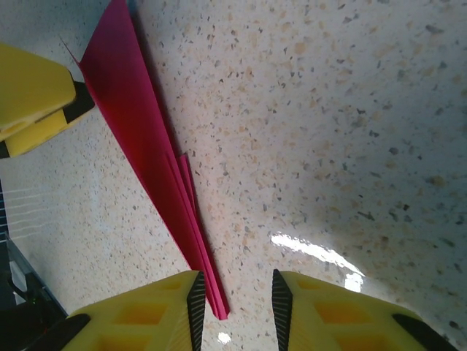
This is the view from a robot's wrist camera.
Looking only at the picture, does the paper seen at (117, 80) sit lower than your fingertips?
no
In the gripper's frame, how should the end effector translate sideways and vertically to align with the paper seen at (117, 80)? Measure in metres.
0.078 to the left, 0.047 up
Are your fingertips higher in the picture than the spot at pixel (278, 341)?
yes
